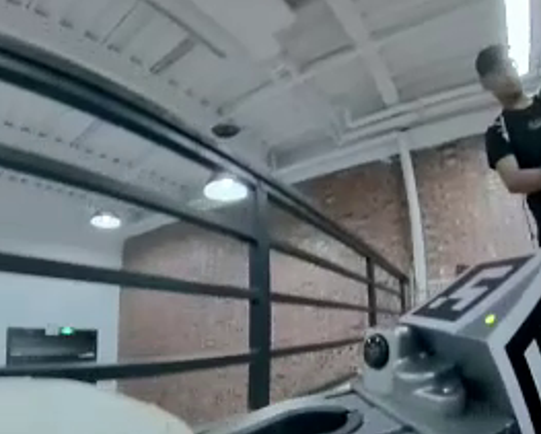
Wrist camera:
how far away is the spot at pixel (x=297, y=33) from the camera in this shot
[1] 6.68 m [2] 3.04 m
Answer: 2
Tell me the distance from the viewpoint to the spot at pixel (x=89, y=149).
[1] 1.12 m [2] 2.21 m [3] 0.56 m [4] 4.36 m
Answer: 4
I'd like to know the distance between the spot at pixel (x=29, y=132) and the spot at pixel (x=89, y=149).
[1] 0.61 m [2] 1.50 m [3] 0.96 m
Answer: 3
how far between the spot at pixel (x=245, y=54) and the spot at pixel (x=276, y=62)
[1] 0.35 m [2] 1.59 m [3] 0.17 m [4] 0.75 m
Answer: 1
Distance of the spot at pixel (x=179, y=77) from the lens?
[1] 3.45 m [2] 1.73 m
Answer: 1
